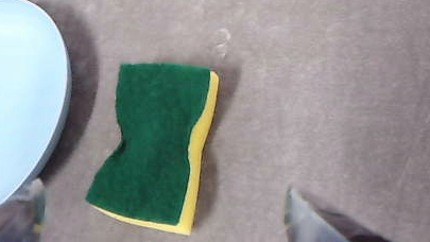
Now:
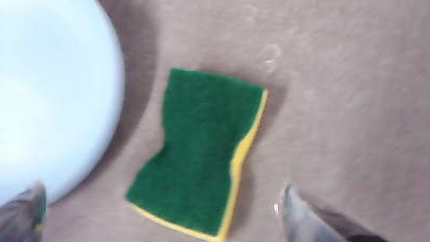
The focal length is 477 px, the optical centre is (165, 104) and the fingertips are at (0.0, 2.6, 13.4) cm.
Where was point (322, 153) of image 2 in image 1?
[281, 128]
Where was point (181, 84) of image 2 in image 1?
[130, 77]
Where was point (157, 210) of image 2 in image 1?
[117, 206]
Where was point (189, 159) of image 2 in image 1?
[144, 150]
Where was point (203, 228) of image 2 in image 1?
[163, 219]
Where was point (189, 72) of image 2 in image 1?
[137, 65]
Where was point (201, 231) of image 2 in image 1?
[161, 222]
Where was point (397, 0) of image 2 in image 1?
out of view
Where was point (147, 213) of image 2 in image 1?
[107, 211]
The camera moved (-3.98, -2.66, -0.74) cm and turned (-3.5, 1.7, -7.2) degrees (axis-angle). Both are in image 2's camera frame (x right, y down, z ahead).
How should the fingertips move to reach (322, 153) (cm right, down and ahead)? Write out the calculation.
In image 1: (281, 128)
Lens distortion: small
Corrected for the turn = (281, 128) rotated by (3.5, -1.7, 7.2) degrees = (264, 112)
Shift in x = 264 - 322 = -58 px
Pixels from centre = 264 - 165 = 99 px
Depth = (focal length * move right - pixels from centre * move ahead) / shift = (477 * (-3.98) - 99 * (-0.74)) / (-58) = (-1898.46 - (-73.26)) / (-58) = -1825.2 / (-58) = 31.5 cm
Right of the camera = (x - centre x) * depth / focal length = (322 - 165) * 31.5 / 477 = 10.4 cm
Down from the camera = (y - centre y) * depth / focal length = (153 - 104) * 31.5 / 477 = 3.2 cm
Offset = (right, down, depth) - fingertips = (10.4, 3.2, 31.5) - (0.0, 2.6, 13.4) = (10.4, 0.6, 18.1) cm
Between the fingers? no
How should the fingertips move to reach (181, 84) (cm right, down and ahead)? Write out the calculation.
In image 1: (130, 77)
Lens distortion: small
Corrected for the turn = (130, 77) rotated by (3.5, -1.7, 7.2) degrees = (121, 42)
Shift in x = 121 - 181 = -60 px
Pixels from centre = 121 - 165 = -44 px
Depth = (focal length * move right - pixels from centre * move ahead) / shift = (477 * (-3.98) - (-44) * (-0.74)) / (-60) = (-1898.46 - 32.56) / (-60) = -1931.02 / (-60) = 32.2 cm
Right of the camera = (x - centre x) * depth / focal length = (181 - 165) * 32.2 / 477 = 1.1 cm
Down from the camera = (y - centre y) * depth / focal length = (84 - 104) * 32.2 / 477 = -1.4 cm
Offset = (right, down, depth) - fingertips = (1.1, -1.4, 32.2) - (0.0, 2.6, 13.4) = (1.1, -4.0, 18.8) cm
Between the fingers? no
